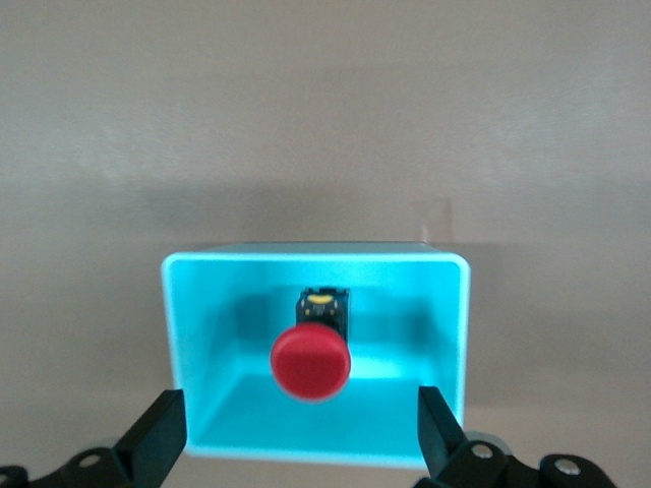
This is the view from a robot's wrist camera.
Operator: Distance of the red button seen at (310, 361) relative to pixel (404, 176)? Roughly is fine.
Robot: Around 0.12 metres.
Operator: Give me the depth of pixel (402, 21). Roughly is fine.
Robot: Looks like 0.22 metres.
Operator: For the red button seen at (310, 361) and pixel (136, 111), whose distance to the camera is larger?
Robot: Pixel (136, 111) is further.
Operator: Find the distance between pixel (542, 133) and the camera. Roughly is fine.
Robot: 0.23 metres, roughly.
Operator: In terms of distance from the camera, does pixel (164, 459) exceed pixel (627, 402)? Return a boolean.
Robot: false
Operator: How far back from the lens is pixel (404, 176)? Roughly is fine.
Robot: Approximately 0.24 metres.
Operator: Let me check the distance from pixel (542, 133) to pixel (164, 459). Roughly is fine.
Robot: 0.24 metres
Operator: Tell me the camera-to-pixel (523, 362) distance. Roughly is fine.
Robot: That's 0.25 metres.
